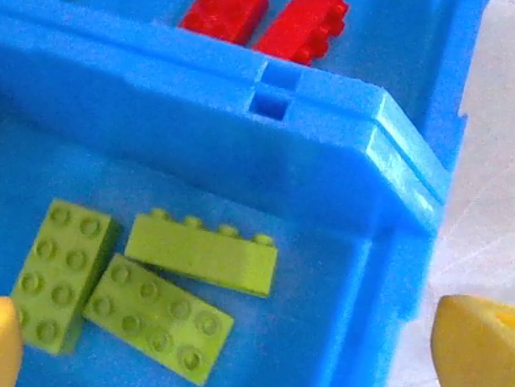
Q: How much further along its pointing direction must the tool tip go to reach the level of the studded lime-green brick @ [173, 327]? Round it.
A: 0.10 metres
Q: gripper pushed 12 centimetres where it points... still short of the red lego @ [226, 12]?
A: Yes
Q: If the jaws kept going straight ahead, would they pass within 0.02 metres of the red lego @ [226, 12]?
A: Yes
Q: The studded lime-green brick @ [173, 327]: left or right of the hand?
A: Left
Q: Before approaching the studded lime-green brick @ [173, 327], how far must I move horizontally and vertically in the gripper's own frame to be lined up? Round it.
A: 0.02 metres left; 0.11 metres down
